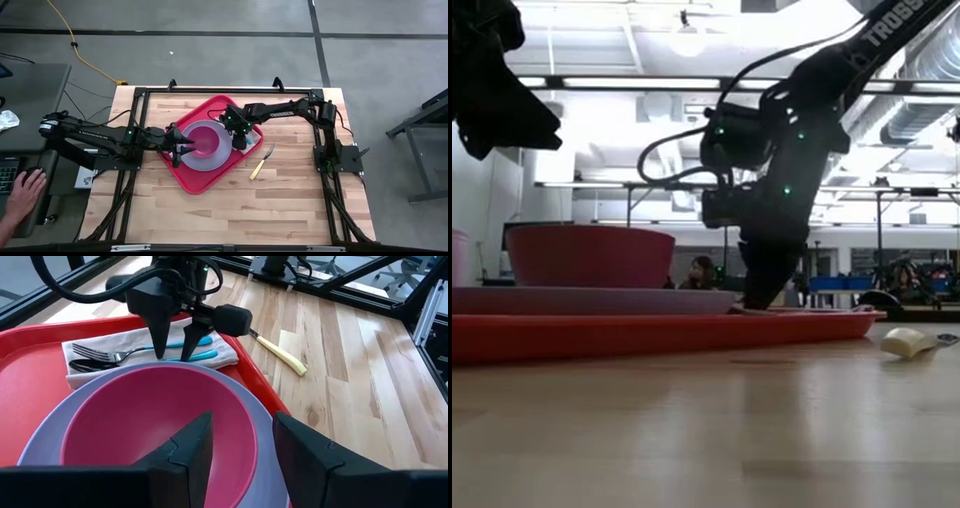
forward fingertip travel left to the white napkin at pixel <221, 355>: 263 millimetres
fingertips → the fork at pixel <117, 357>: 285 millimetres
